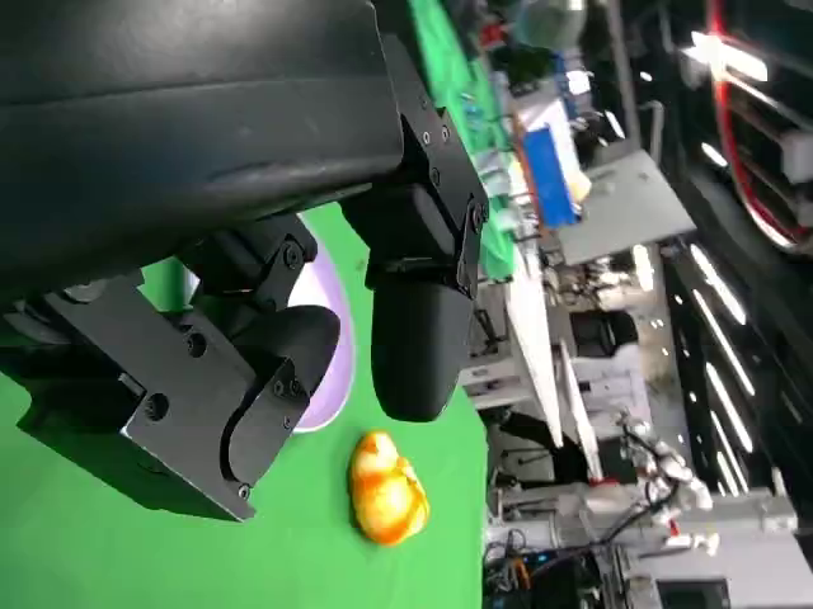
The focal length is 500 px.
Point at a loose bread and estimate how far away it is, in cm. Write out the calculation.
Position in the image: (388, 487)
Endpoints: (357, 444), (407, 538)
Span in the image = sqrt((407 - 357)^2 + (538 - 444)^2) = 106 px
Actual span ≈ 9.5 cm
Depth = focal length * actual span / span in the image = 500 * 9.5 / 106 = 44.8 cm
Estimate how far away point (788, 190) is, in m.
4.53
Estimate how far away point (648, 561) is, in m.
2.56
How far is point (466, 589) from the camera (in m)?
0.63
